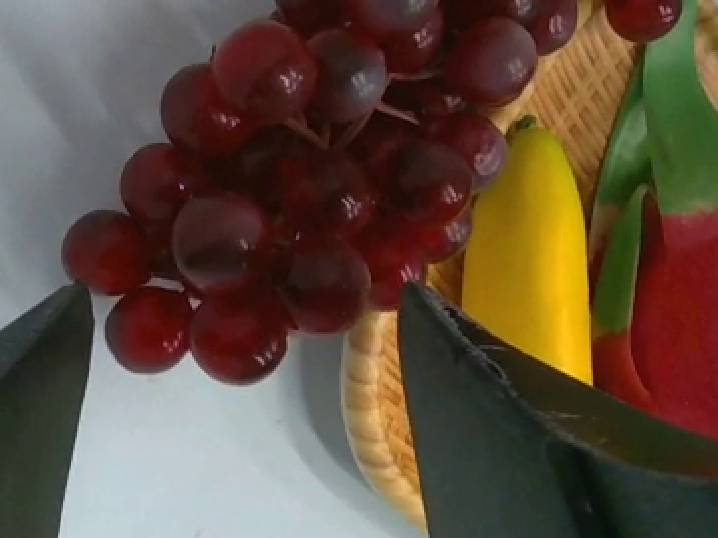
Which way, left or right in the image, would the red fruit @ (110, 255) be shoved if the yellow banana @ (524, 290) were pushed straight into it?
a: left b: right
=> a
If the yellow banana slid into the red fruit @ (110, 255), which way would the red fruit @ (110, 255) get knocked from the camera's view, left or right?
a: left b: right
=> a
